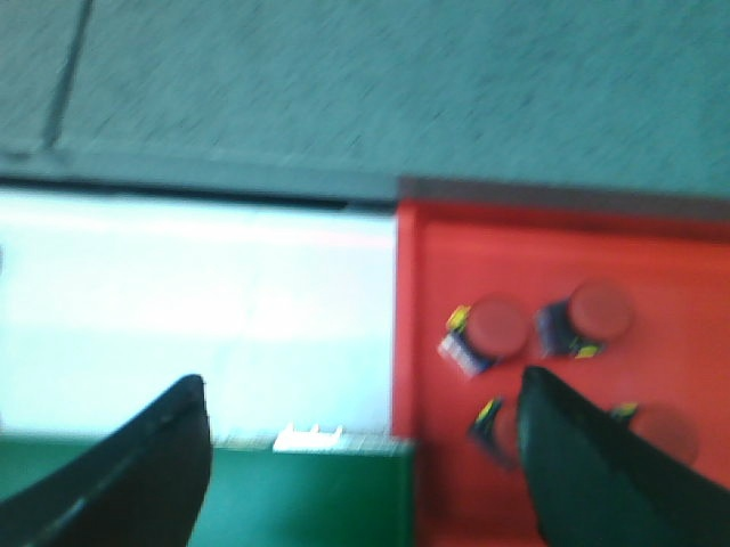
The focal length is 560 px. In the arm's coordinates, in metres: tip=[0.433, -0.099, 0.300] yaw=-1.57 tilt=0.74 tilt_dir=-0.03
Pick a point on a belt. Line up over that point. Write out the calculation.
Belt: at (285, 500)
Where the gripper would land: (364, 461)
Offset right in the image ≈ -0.042 m
Offset up in the image ≈ -0.019 m
Image right, in the arm's axes = (cos(yaw), sin(yaw)) = (cos(-1.57), sin(-1.57)) = (0.001, -1.000)
Image up, in the arm's axes = (-sin(yaw), cos(yaw)) = (1.000, 0.001)
Move = offset right × image right + offset up × image up = -0.042 × (0.001, -1.000) + (-0.019) × (1.000, 0.001) = (-0.019, 0.042) m
New position = tip + move = (0.433, -0.099) + (-0.019, 0.042) = (0.414, -0.057) m
Distance to move = √((-0.019)² + 0.042²) = 0.046 m
Already lined up (within 0.02 m)? 0.046 ≥ 0.02, so no
